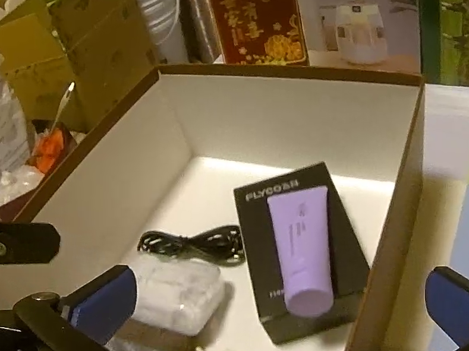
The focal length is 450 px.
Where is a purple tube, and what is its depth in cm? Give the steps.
Pixel: (300, 214)
Edge pixels: (279, 258), (328, 249)
Size in the image = √((328 - 279)² + (258 - 249)²) = 50 px
Real size ≈ 3.1 cm
Depth = focal length · real size / size in the image = 450 · 3.1 / 50 = 27.9 cm
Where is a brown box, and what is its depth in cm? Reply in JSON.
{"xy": [89, 37], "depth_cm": 103.3}
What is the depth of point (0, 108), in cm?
90.8
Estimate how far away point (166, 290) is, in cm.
31.3
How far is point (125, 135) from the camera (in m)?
0.367
